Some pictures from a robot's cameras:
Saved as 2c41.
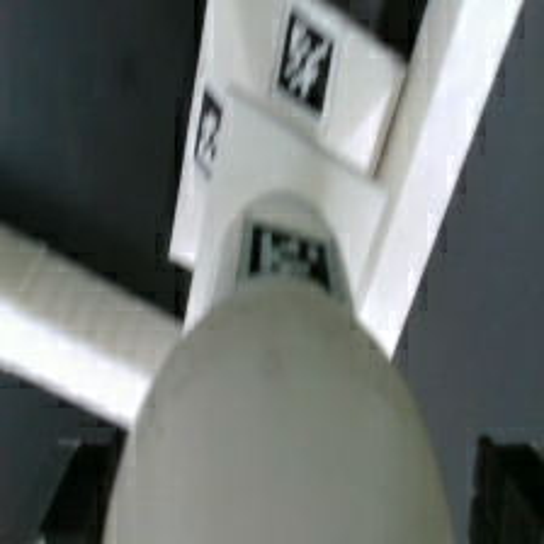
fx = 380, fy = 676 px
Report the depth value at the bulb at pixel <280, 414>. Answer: around 68 mm
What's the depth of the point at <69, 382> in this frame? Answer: around 186 mm
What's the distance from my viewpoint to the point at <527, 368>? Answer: around 225 mm
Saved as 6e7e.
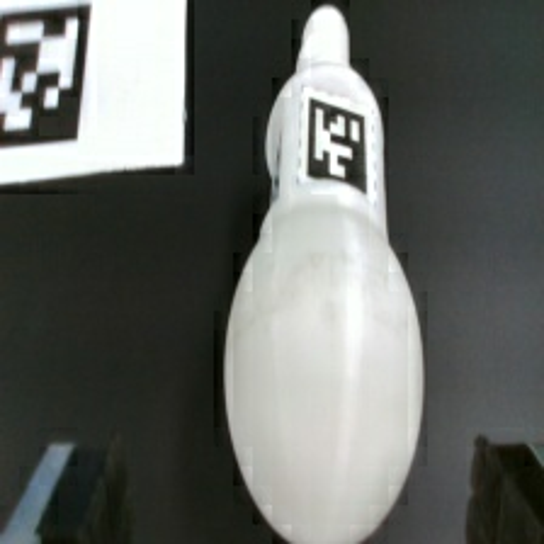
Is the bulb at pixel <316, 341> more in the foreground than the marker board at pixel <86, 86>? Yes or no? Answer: yes
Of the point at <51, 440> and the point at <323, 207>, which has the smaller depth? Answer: the point at <323, 207>
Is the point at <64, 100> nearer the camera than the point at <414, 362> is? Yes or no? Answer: no
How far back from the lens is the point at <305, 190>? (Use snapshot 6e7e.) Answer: around 116 mm
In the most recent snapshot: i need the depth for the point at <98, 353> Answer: around 155 mm
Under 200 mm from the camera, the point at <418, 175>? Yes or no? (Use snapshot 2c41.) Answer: yes
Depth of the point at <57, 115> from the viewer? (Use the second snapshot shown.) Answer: around 184 mm
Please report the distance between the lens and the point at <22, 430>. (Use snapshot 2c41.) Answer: around 235 mm
